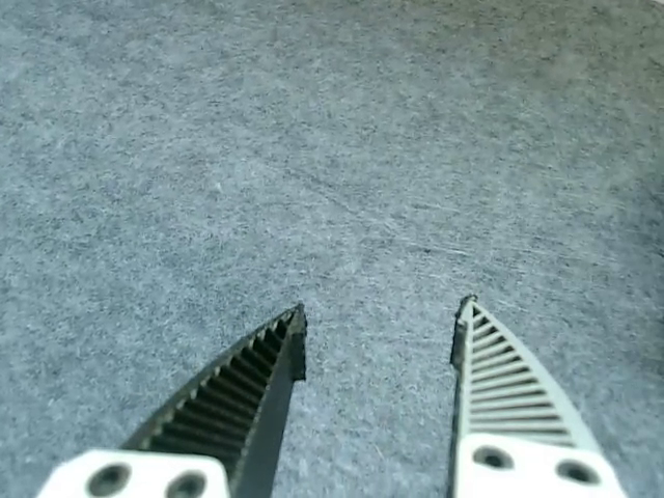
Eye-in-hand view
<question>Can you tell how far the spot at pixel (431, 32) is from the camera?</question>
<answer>12.5 inches</answer>
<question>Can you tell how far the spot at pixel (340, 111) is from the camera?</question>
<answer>10.8 inches</answer>
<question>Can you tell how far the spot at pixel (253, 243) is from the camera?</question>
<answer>8.9 inches</answer>
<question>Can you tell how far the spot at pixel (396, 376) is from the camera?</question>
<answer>7.8 inches</answer>
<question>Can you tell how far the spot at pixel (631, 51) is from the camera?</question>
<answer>12.7 inches</answer>
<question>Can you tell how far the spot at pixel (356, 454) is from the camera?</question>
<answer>7.1 inches</answer>
